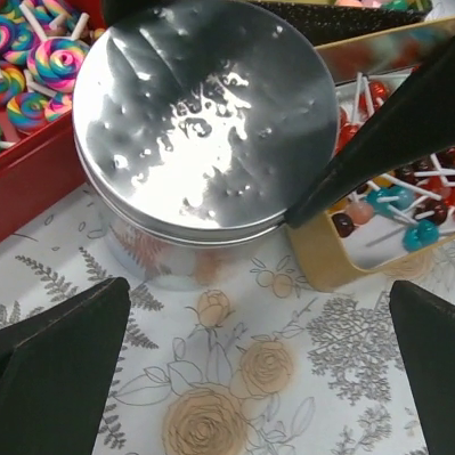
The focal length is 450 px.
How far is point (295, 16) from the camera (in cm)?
22.8
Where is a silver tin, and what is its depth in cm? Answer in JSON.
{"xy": [204, 118], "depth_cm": 13.8}
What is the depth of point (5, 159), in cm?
16.6
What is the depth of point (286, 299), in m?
0.237
